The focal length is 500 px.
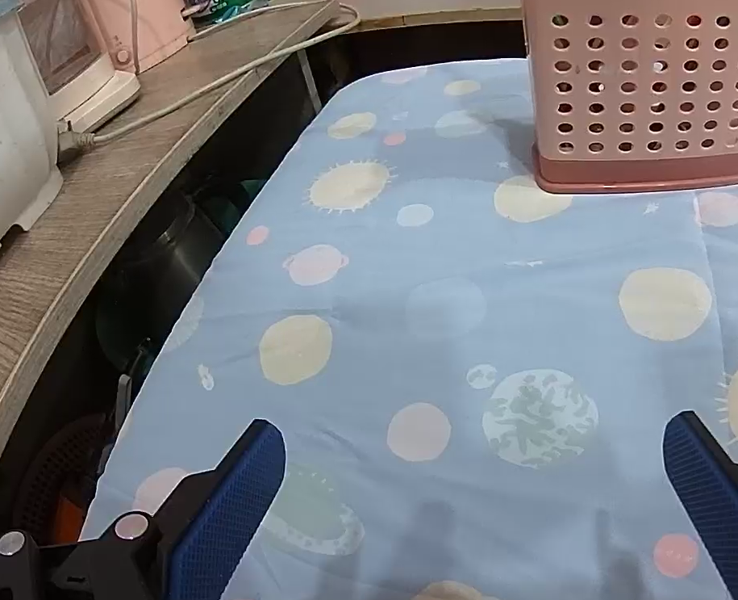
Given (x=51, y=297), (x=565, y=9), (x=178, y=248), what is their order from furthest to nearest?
(x=178, y=248), (x=51, y=297), (x=565, y=9)

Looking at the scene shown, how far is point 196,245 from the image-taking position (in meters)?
0.54

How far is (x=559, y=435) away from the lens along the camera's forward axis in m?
0.20

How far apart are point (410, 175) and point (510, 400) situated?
194 mm

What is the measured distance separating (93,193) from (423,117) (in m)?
0.28

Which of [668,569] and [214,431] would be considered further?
[214,431]

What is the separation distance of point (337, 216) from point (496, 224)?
0.11 meters

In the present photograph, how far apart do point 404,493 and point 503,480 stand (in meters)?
0.04

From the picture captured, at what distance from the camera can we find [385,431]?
229mm

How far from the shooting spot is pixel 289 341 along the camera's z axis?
282 mm

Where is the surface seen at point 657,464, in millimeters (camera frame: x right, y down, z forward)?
(119, 72, 176)

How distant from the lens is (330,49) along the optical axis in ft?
2.22

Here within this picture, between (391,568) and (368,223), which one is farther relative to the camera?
(368,223)

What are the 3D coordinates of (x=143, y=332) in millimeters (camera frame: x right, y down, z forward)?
(-275, 40, 554)

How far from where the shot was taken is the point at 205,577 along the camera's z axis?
0.235 feet

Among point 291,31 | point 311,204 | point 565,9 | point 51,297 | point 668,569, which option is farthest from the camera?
point 291,31

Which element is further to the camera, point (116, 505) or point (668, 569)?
point (116, 505)

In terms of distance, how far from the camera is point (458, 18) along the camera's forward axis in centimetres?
48.7

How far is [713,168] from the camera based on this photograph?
0.26 m

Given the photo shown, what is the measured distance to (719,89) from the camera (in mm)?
216

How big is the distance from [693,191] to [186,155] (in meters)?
0.37

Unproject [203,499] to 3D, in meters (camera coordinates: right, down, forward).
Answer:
(-0.031, 0.035, 0.080)

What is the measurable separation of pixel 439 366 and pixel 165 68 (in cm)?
50.8
